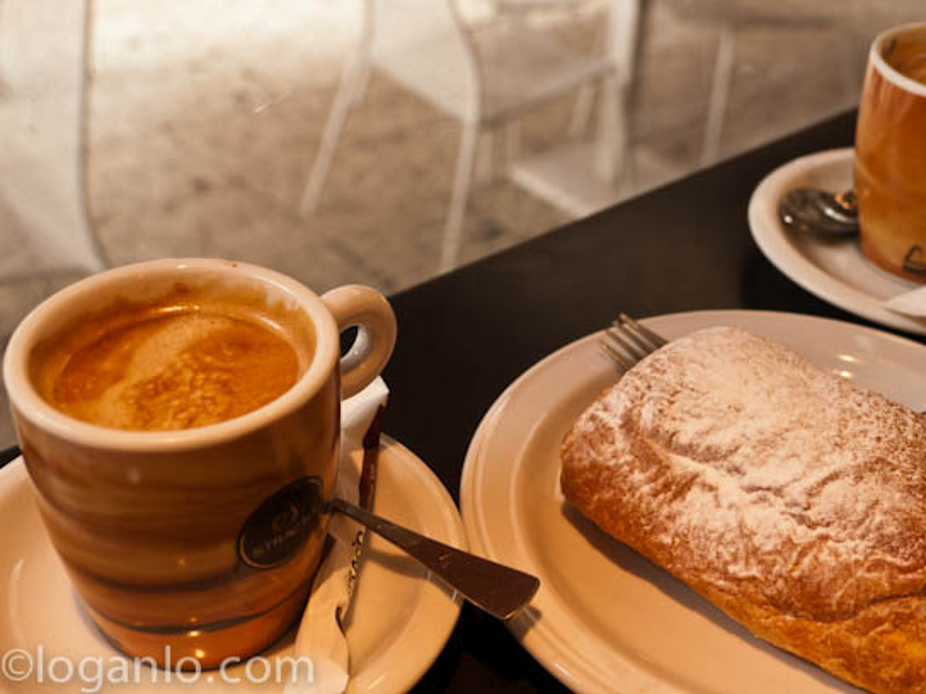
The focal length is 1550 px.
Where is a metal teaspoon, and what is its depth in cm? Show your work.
Pixel: (453, 565)
Edge pixels: (329, 500), (526, 602)
Apparent size = √((526 − 329)² + (602 − 500)²) = 222 px
True size ≈ 5.8 cm
Depth = focal length × true size / apparent size = 1550 × 5.8 / 222 = 40.5 cm
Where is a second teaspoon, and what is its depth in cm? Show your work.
Pixel: (819, 211)
Edge pixels: (780, 206), (857, 218)
Apparent size = √((857 − 780)² + (218 − 206)²) = 78 px
True size ≈ 3.0 cm
Depth = focal length × true size / apparent size = 1550 × 3.0 / 78 = 59.6 cm
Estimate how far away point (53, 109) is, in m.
0.796
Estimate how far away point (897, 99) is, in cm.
53.5
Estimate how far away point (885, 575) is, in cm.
39.8
